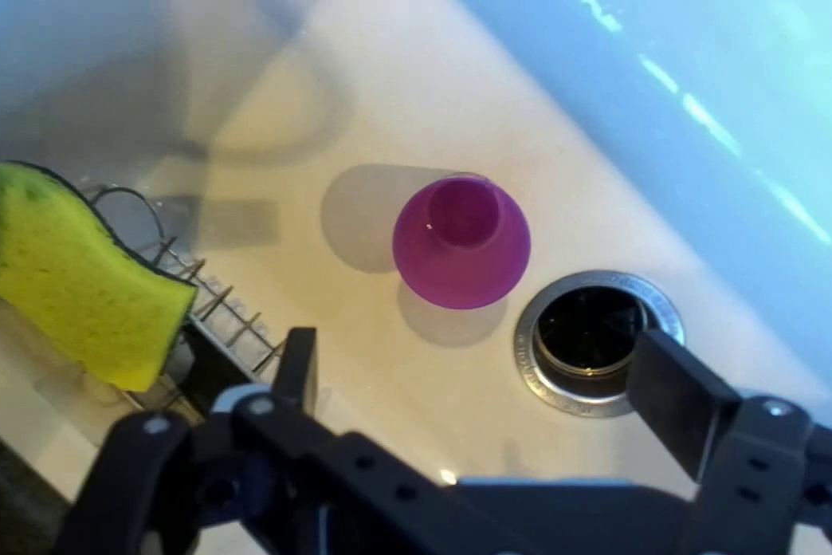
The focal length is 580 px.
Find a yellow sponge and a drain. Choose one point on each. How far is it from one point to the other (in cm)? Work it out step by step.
Yellow sponge: at (79, 276), depth ≈ 28.9 cm
Drain: at (591, 331), depth ≈ 42.3 cm
Difference in the image plane ≈ 30.8 cm
Depth difference = 42.3 − 28.9 = 13.4 cm
Total distance = √(difference in the image plane² + depth difference²) = √(30.8² + 13.4²) = 33.6 cm
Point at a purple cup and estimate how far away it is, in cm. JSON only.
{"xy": [461, 242], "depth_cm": 41.0}
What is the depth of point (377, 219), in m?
0.424
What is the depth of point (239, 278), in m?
0.463
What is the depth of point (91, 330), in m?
0.296
